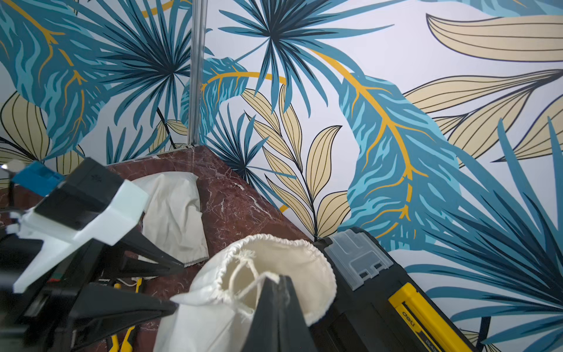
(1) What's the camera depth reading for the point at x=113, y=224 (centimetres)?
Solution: Around 13.0 centimetres.
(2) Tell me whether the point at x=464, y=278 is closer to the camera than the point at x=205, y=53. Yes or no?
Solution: Yes
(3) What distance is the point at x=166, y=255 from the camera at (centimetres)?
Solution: It's roughly 20.8 centimetres from the lens.
